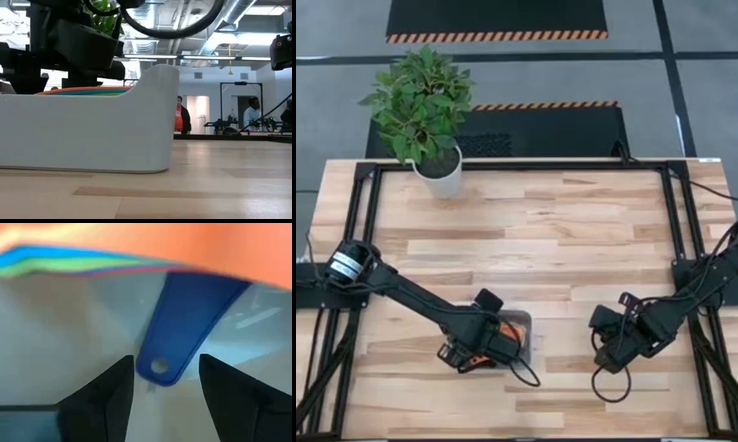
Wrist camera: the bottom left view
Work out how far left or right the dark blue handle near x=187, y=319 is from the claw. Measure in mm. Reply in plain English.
Compared with the fingertips, the dark blue handle near x=187, y=319 sits off to the side by 13 millimetres right.
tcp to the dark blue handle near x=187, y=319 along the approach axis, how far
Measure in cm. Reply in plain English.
Along the tool axis, the dark blue handle near x=187, y=319 sits beyond the tool tip by 1.9 centimetres.
